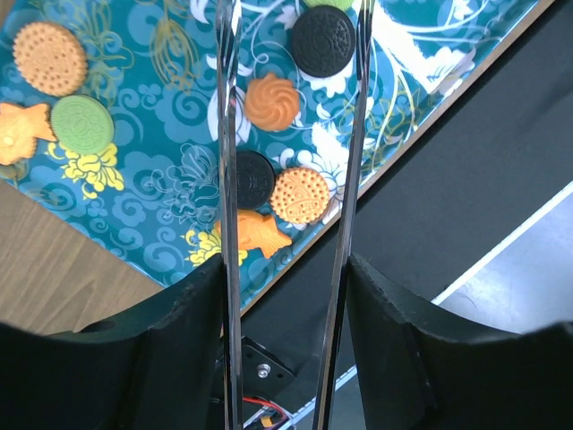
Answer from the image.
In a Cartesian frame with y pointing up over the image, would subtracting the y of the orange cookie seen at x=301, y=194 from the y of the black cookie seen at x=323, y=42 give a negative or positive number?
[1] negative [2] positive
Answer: [2] positive
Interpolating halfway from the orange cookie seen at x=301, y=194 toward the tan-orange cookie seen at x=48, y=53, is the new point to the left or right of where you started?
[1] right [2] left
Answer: [2] left
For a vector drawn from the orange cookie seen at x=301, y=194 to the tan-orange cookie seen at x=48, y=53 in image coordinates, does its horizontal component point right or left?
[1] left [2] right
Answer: [1] left
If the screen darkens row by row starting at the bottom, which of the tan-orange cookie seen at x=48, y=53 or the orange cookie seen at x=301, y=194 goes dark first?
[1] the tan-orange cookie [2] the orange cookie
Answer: [2] the orange cookie
